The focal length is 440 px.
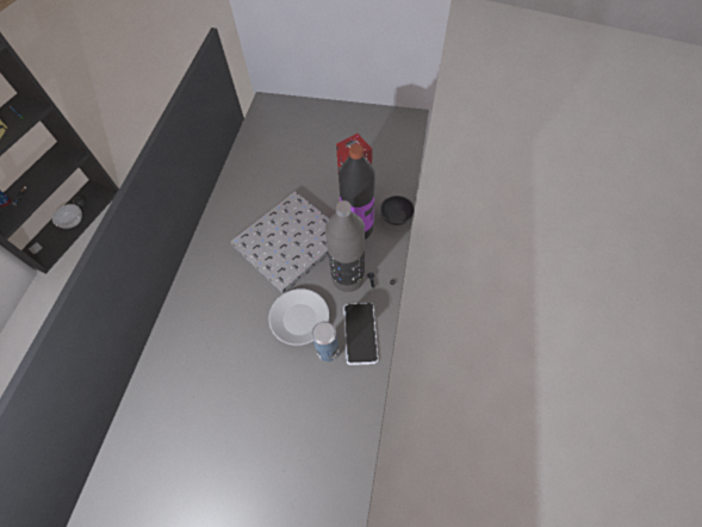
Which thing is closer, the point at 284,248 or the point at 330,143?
the point at 284,248

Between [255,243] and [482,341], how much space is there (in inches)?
41.25

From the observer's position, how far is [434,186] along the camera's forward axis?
2.170 m

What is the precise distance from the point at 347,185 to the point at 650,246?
1649mm

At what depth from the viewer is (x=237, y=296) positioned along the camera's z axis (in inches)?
45.01

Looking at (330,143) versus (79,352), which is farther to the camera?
(330,143)

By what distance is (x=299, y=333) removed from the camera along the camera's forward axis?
3.557ft

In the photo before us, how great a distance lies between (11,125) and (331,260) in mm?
1517

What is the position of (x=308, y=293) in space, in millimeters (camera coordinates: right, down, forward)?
(-110, 78, 1120)

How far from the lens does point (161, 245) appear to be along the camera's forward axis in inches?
49.01

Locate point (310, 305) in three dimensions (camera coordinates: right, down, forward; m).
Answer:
(-0.104, 0.109, 1.119)

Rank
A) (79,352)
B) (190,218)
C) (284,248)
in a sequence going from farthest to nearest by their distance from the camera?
(190,218), (284,248), (79,352)

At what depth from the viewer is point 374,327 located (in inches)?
42.64

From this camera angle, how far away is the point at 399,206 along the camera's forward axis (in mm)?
1264

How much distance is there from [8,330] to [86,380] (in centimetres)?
118.2

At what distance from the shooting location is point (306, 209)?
124.4 centimetres

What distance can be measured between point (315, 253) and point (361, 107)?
0.604 meters

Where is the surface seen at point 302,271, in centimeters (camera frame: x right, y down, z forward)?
(-12.9, 2.0, 114.5)

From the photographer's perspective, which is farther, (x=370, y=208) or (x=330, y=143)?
(x=330, y=143)

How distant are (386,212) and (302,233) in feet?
0.823

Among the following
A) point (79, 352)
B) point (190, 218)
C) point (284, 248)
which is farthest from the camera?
point (190, 218)

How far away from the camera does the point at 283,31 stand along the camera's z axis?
1319 mm

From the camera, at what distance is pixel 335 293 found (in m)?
1.140
